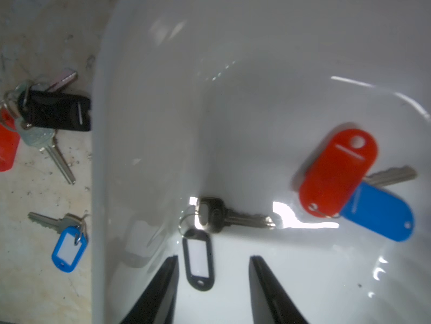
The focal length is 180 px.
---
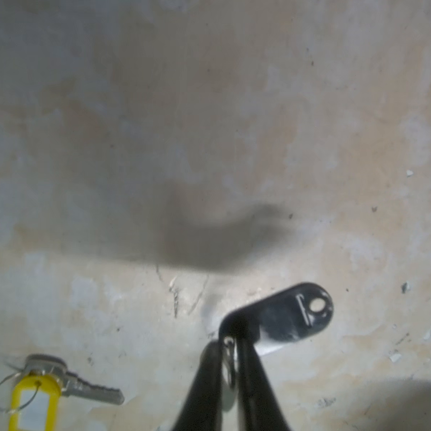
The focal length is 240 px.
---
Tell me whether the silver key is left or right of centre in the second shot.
left

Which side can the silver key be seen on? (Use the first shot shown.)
left

